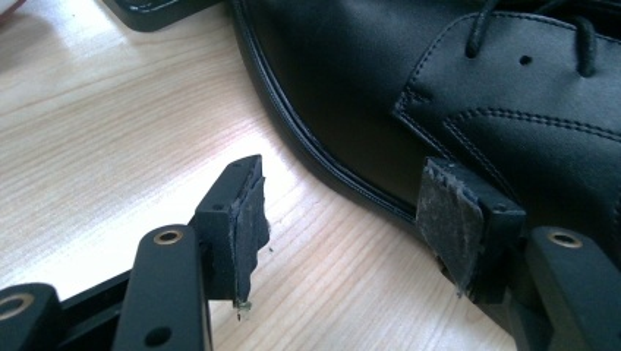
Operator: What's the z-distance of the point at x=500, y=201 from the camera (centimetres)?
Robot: 7.3 centimetres
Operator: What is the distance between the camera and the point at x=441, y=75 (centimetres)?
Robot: 11.6 centimetres
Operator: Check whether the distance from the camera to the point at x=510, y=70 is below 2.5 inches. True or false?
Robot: False
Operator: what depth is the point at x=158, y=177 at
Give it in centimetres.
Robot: 14.7 centimetres
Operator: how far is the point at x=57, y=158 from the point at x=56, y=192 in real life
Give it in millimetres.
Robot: 16 millimetres
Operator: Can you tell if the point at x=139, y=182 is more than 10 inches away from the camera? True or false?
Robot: False
